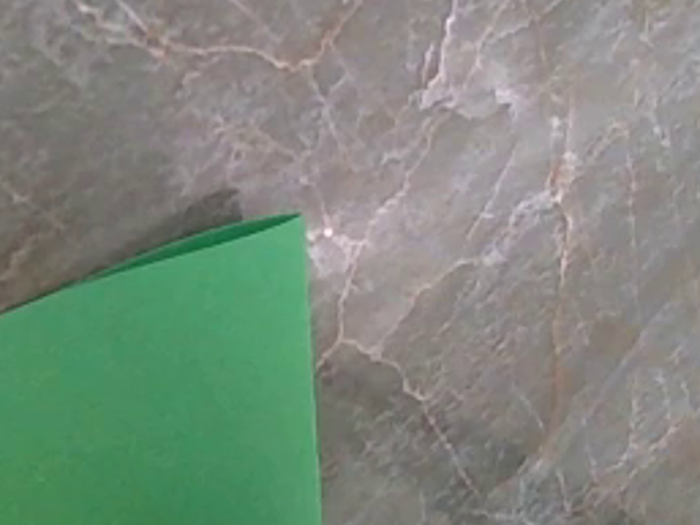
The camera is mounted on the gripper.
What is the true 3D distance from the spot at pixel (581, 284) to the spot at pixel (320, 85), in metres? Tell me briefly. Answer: Estimated: 0.051 m.
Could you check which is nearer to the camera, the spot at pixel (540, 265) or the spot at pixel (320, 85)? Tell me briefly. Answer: The nearer one is the spot at pixel (320, 85).
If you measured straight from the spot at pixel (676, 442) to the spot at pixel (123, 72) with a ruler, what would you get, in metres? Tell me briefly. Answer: Best guess: 0.111 m.
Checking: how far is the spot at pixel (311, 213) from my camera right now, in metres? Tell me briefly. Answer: Close to 0.091 m.
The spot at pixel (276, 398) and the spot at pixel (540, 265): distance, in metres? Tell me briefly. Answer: Somewhere around 0.039 m.
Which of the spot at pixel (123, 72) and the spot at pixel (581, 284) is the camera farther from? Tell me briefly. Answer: The spot at pixel (581, 284) lies farther out.
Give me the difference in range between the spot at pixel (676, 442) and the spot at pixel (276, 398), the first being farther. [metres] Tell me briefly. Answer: The spot at pixel (676, 442) is farther by 0.064 m.
